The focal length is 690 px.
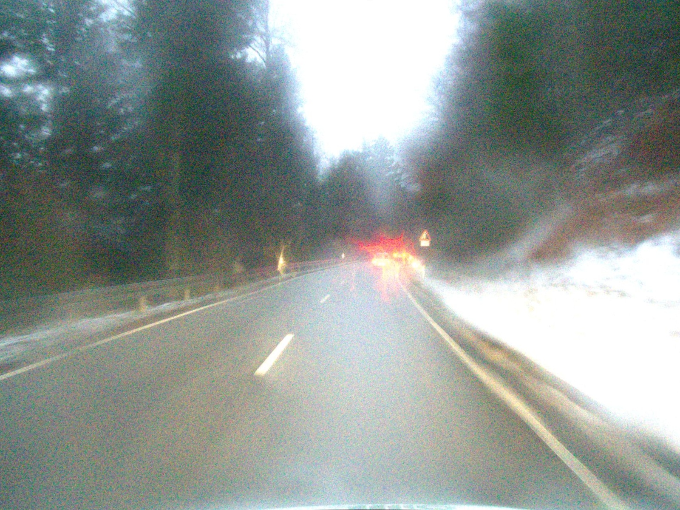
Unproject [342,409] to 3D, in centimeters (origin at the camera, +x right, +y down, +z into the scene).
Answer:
(3, 144, 671)

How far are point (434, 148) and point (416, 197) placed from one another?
9546mm

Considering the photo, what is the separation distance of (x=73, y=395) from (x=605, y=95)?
64.1ft

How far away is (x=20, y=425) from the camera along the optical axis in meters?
6.16

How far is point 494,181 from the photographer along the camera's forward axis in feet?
110

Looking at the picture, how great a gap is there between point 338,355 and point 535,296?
690 centimetres

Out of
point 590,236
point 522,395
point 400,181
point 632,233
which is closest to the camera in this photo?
point 522,395

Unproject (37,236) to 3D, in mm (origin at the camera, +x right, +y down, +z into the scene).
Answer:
(-8342, -473, 19260)

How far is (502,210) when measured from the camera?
28.7m

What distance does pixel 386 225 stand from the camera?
149 feet

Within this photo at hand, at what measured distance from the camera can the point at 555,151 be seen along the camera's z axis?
25.3 meters

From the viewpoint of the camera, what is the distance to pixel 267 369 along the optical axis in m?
8.89

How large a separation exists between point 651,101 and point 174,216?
16.2 metres

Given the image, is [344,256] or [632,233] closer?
[632,233]

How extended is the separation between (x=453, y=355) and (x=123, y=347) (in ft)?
16.6

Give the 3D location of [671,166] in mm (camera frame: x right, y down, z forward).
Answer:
(7707, -1963, 15645)

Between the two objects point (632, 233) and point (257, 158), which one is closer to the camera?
point (632, 233)

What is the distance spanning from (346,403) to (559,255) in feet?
37.2

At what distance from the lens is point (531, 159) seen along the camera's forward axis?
86.9ft

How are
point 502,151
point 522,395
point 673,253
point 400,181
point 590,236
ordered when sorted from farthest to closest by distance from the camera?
point 400,181 → point 502,151 → point 590,236 → point 673,253 → point 522,395

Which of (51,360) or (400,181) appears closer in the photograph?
(51,360)

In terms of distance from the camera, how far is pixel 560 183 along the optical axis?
74.0 ft

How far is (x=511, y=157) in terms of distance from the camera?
89.8 ft
